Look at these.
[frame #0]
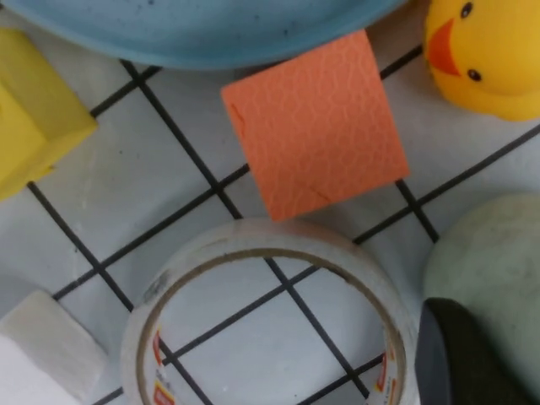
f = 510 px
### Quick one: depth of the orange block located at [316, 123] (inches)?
I'd say 5.5 inches.

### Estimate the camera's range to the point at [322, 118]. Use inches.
Looks like 5.5 inches.

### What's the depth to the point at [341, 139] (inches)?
It's roughly 5.6 inches from the lens.

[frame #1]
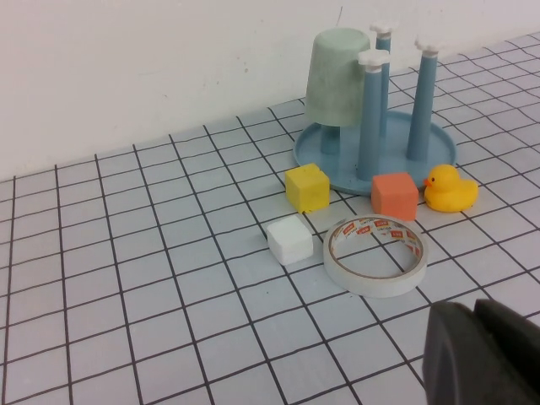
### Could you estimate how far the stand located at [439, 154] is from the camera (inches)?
21.9 inches, roughly.

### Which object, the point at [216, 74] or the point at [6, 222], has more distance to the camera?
The point at [216, 74] is further away.

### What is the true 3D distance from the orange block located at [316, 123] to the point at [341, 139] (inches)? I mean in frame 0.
roughly 0.3 inches

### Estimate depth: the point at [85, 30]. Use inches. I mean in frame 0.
Around 6.6 inches.

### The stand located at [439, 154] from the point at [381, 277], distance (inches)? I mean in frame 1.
Roughly 8.5 inches.

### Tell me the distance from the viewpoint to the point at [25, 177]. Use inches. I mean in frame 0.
6.8 inches or so.

